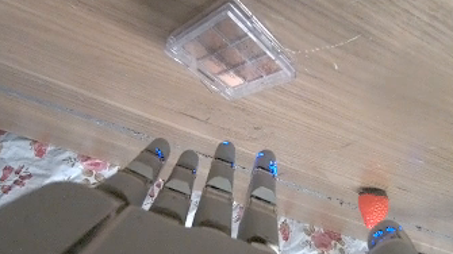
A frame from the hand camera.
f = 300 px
* **the eyeshadow palette grip opening:** 0.069 metres
